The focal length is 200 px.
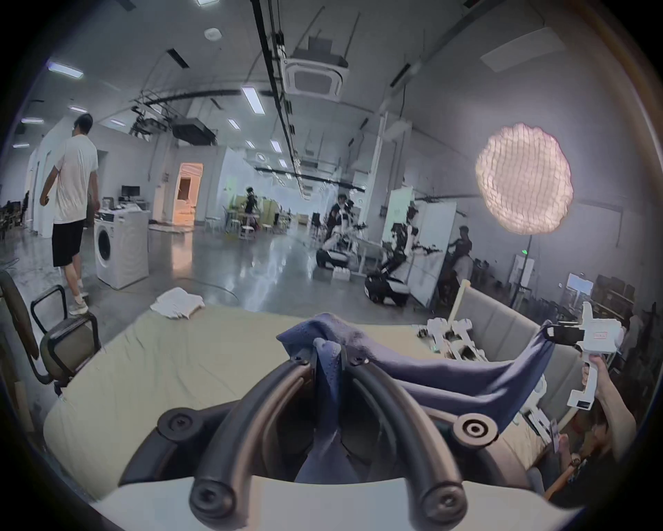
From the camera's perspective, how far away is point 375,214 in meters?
5.852

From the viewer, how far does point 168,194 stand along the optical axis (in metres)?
4.947

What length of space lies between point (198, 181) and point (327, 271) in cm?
550.8

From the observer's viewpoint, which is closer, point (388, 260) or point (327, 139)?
point (388, 260)

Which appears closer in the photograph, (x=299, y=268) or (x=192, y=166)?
(x=299, y=268)

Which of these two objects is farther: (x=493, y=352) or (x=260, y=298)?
(x=260, y=298)

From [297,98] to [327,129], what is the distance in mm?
1898

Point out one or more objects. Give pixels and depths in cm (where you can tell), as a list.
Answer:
- folded white cloth (177, 304): 81.2 cm
- mattress (162, 364)
- washing machine (121, 248)
- office chair (55, 341)

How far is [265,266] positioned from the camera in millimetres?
3498

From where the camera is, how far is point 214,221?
5518 mm

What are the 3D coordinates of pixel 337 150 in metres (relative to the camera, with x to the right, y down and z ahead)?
(0.225, -4.580, 6.930)

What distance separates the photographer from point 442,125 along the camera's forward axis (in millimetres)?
4475

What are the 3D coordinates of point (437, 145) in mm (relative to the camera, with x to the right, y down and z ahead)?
(4030, -4616, 5831)

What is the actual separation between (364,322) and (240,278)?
6.161ft

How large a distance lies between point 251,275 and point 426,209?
3.304m

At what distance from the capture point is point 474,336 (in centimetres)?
102.2

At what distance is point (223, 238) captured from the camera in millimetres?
4981

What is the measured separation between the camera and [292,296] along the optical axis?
2.521 meters
